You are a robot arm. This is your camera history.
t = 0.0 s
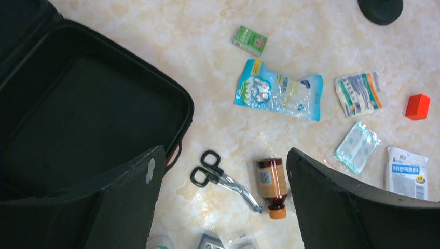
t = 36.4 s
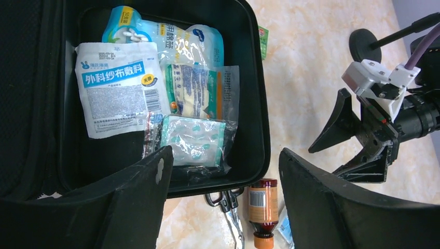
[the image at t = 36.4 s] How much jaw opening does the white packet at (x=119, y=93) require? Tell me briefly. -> Maybe 9.6 cm.
